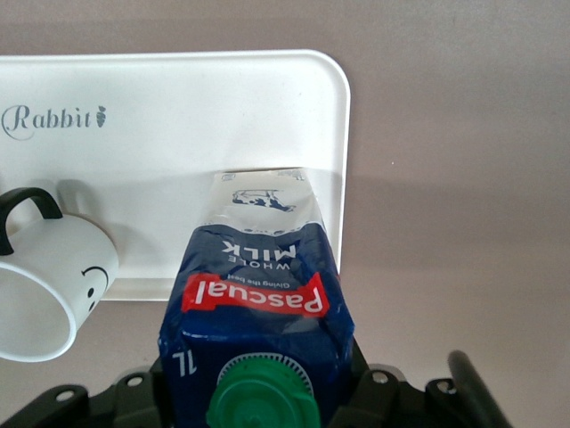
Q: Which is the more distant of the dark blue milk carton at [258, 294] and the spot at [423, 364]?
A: the spot at [423, 364]
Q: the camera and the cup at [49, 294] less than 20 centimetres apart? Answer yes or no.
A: no
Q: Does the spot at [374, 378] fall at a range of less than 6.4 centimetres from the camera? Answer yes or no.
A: no
